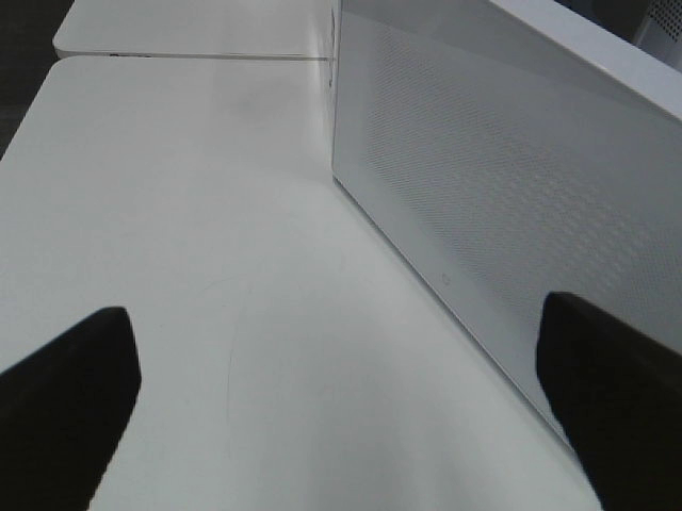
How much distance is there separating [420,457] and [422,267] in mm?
153

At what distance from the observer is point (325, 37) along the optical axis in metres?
0.75

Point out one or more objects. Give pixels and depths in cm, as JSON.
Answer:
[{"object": "microwave door", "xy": [501, 180], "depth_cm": 32.4}]

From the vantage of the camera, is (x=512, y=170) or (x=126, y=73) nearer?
(x=512, y=170)

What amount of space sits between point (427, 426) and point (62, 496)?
0.32 metres

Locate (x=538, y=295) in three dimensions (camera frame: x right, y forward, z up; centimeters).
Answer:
(12.5, 33.1, -4.0)

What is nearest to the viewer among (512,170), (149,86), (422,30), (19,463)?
(19,463)

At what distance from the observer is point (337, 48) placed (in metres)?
0.45

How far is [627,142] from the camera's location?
0.793 feet

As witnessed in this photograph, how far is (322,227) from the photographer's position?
1.651ft

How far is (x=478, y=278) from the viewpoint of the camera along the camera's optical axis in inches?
15.03

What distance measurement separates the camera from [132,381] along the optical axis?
11.9 cm

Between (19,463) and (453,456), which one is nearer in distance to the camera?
(19,463)

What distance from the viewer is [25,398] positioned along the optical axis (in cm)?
8.2

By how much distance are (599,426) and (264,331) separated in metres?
0.34

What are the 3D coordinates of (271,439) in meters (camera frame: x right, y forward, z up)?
(-0.047, 0.366, -0.143)

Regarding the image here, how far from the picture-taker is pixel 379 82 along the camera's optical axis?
0.40 metres

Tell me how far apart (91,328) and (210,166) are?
0.47 m
